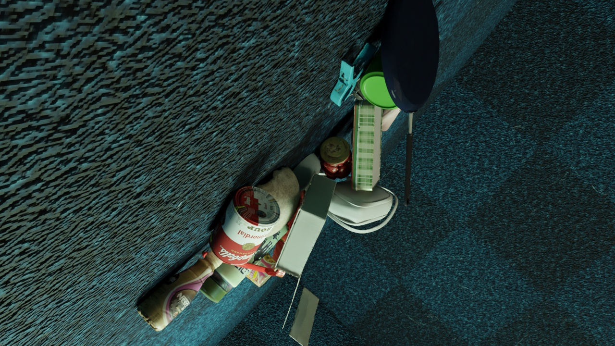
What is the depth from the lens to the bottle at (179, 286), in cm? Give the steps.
Edges: (145, 321), (216, 256)
Physical span parallel to the image plane ≈ 17.3 cm
Span in the image = sqrt((216 - 145)^2 + (321 - 256)^2) = 96 px
Focal length ≈ 440 px
Depth = focal length * physical span / span in the image = 440 * 17.3 / 96 = 79.3 cm
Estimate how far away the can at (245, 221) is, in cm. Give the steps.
Edges: (264, 190), (223, 262)
Physical span parallel to the image plane ≈ 14.4 cm
Span in the image = sqrt((264 - 223)^2 + (262 - 190)^2) = 83 px
Depth = focal length * physical span / span in the image = 440 * 14.4 / 83 = 76.3 cm
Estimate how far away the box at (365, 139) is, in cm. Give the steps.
Edges: (366, 100), (364, 190)
Physical span parallel to the image plane ≈ 20.8 cm
Span in the image = sqrt((366 - 364)^2 + (190 - 100)^2) = 90 px
Depth = focal length * physical span / span in the image = 440 * 20.8 / 90 = 101.7 cm
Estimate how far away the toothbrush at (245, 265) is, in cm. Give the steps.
Edges: (202, 253), (277, 274)
Physical span parallel to the image plane ≈ 16.5 cm
Span in the image = sqrt((277 - 202)^2 + (274 - 253)^2) = 78 px
Depth = focal length * physical span / span in the image = 440 * 16.5 / 78 = 93.1 cm
